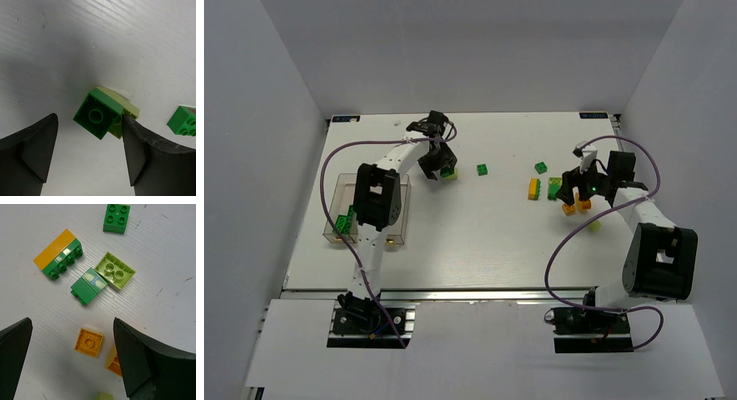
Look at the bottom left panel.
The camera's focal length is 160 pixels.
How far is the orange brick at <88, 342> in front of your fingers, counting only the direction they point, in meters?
0.018 m
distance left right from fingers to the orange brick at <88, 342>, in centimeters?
2.0 cm right
